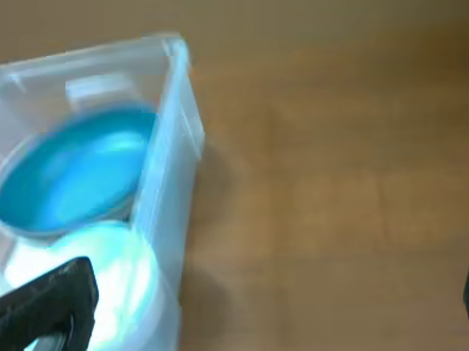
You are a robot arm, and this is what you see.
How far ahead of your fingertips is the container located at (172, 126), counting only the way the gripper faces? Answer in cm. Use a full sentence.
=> Counting only the direction the gripper points, the container located at (172, 126) is ahead of the jaw tips by 27.5 centimeters.
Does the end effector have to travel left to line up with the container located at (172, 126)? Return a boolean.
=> true
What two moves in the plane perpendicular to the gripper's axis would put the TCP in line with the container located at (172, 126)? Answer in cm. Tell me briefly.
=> It's 11.8 centimeters to the left and 7.8 centimeters down.
